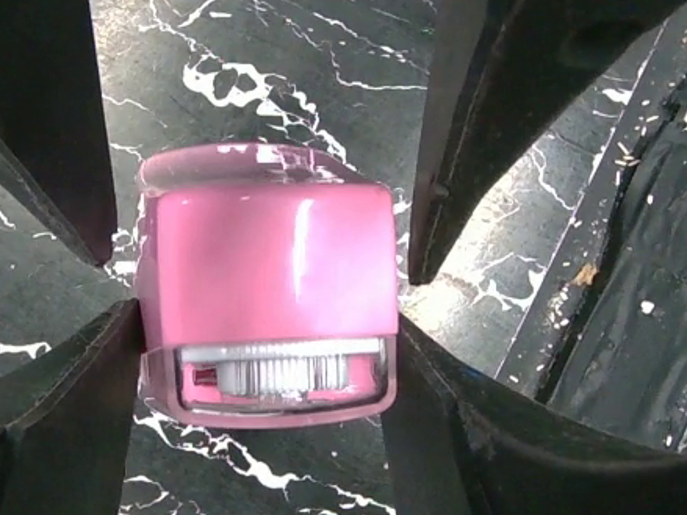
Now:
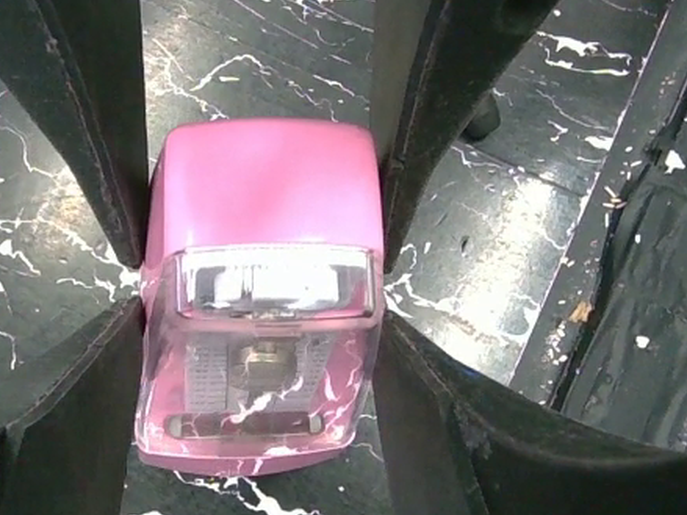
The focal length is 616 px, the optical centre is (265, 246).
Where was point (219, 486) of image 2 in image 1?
[208, 450]
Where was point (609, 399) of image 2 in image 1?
[610, 365]
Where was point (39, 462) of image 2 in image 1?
on the gripper
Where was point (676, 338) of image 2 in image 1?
[682, 304]
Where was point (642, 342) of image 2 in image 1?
[647, 307]
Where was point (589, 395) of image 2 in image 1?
[589, 361]
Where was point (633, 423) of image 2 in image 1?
[631, 389]
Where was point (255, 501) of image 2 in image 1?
[246, 466]
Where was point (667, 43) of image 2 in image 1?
out of view
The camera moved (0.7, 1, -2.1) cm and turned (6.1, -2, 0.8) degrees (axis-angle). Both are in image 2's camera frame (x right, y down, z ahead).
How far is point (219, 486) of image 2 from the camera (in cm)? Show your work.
Same point in image 1: (208, 450)
Lens distortion: small
Corrected for the turn = (208, 450) rotated by (-6.1, 2, -0.8) degrees = (231, 526)
Shift in y = 526 − 486 = 40 px
Pixels from centre = 526 − 246 = 280 px
Depth = (focal length × move down − pixels from centre × move ahead) / shift = (616 × 1 − 280 × (-2.1)) / 40 = (616 − (-588)) / 40 = 1204 / 40 = 30.1 cm
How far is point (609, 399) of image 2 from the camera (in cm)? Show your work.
Same point in image 1: (610, 365)
Lens distortion: small
Corrected for the turn = (610, 365) rotated by (-6.1, 2, -0.8) degrees = (651, 433)
Shift in x = 651 − 609 = 42 px
Pixels from centre = 651 − 265 = 386 px
Depth = (focal length × move right − pixels from centre × move ahead) / shift = (616 × 0.7 − 386 × (-2.1)) / 42 = (431.2 − (-810.6)) / 42 = 1241.8 / 42 = 29.6 cm
